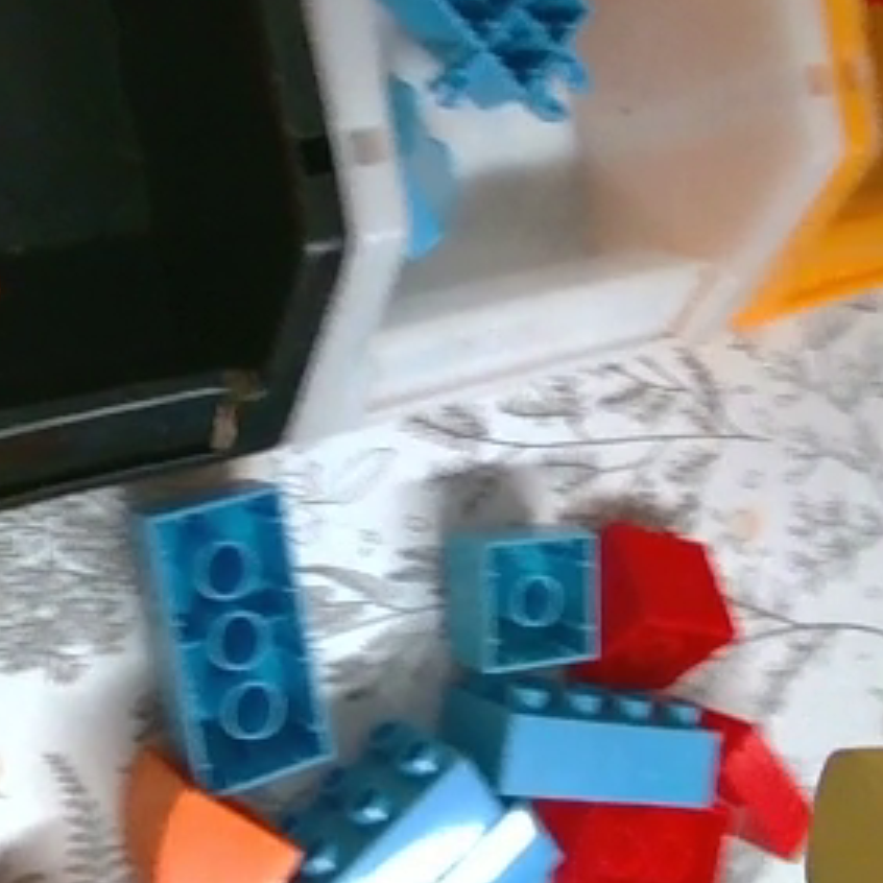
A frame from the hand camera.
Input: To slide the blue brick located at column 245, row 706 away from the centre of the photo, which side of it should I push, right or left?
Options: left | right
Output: right
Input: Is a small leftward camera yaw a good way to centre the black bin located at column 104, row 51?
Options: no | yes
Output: yes
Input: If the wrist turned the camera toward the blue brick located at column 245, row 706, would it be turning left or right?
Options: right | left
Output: left
